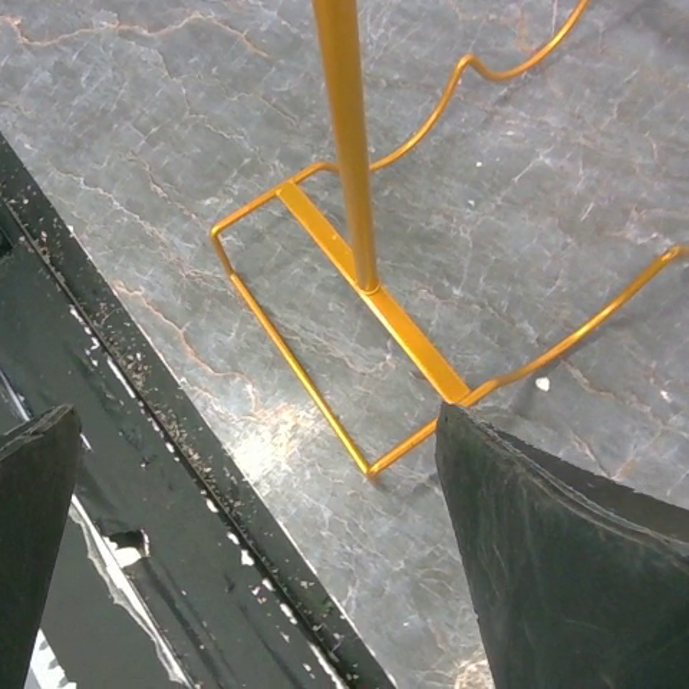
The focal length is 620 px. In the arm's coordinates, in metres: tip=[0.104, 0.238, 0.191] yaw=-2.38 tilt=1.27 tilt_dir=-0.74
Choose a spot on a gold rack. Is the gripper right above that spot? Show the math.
Gold rack: pixel (338, 42)
Spot straight below the gripper: (348, 509)
Gap right in the picture ≈ 0.028 m
Gap up in the picture ≈ 0.084 m
Picture right, in the arm's axes = (cos(yaw), sin(yaw)) = (cos(-2.38), sin(-2.38)) = (-0.724, -0.690)
Picture up, in the arm's axes = (-sin(yaw), cos(yaw)) = (0.690, -0.724)
Move = gap right × picture right + gap up × picture up = 0.028 × (-0.724, -0.690) + 0.084 × (0.690, -0.724) = (0.038, -0.080) m
Goal = tip + move = (0.104, 0.238) + (0.038, -0.080) = (0.142, 0.158) m
Length of the move = √(0.038² + (-0.080)²) = 0.089 m
Lined up (within 0.02 m)? 0.089 ≥ 0.02, so no
